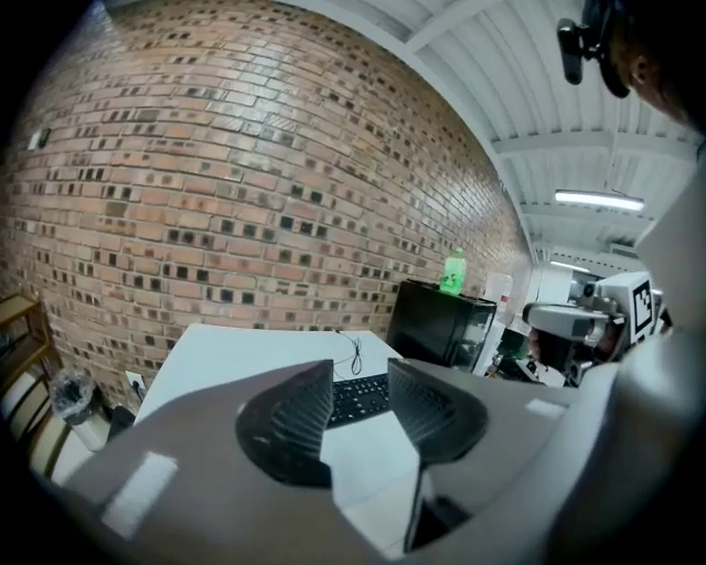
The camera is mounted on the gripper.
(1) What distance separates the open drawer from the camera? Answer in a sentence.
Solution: I can't spot any open drawer.
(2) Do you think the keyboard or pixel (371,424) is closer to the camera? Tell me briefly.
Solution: Should be pixel (371,424).
